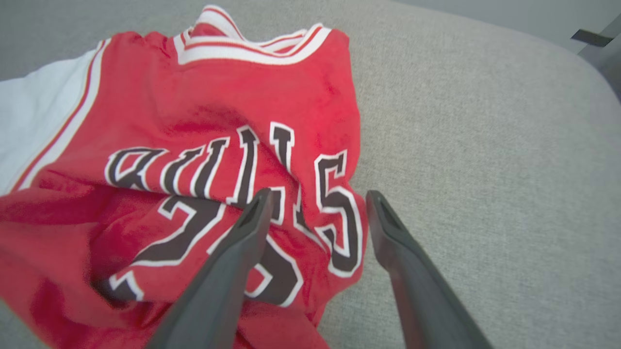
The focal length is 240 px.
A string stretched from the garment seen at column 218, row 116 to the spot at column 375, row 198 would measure ten centimetres.
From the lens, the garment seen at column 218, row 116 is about fourteen centimetres away.
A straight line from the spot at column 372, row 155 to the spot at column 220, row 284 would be thirteen centimetres long.
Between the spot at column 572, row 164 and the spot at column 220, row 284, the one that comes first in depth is the spot at column 220, row 284.
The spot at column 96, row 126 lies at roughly sixteen centimetres from the camera.
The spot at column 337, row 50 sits eighteen centimetres from the camera.
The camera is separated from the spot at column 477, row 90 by twenty-one centimetres.
